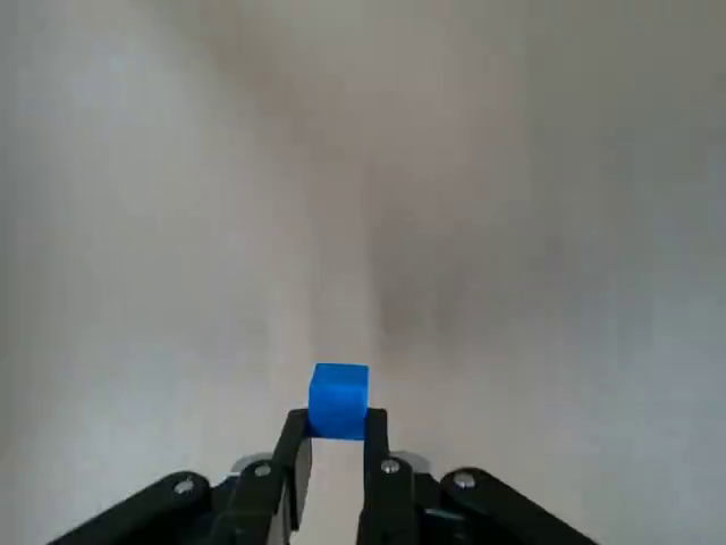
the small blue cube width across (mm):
18
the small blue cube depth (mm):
140
